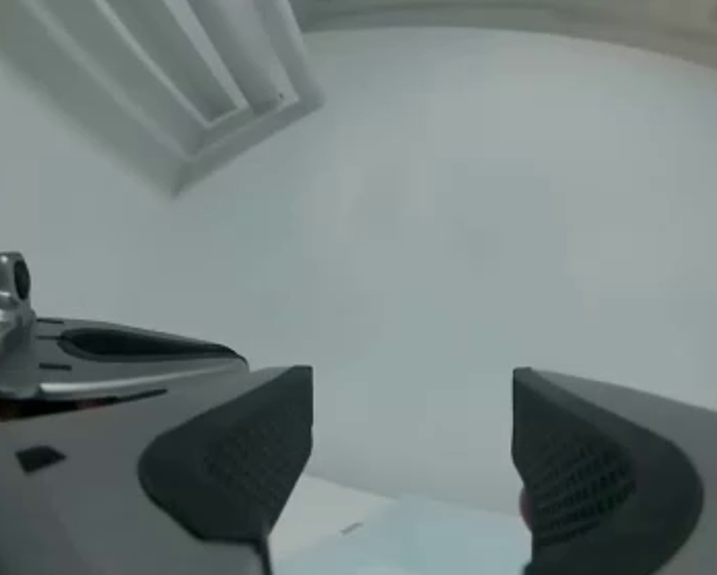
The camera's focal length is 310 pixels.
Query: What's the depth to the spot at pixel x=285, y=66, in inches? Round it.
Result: Depth: 32in.
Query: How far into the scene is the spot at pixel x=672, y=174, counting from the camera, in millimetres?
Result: Depth: 618mm.
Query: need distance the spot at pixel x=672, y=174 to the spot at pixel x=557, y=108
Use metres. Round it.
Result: 0.43m or so.
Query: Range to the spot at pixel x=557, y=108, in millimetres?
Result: The camera is 754mm from the spot at pixel x=557, y=108.
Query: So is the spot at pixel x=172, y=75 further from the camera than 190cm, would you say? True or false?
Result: False.
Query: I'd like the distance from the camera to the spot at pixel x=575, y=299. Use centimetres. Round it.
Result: 65cm, roughly.
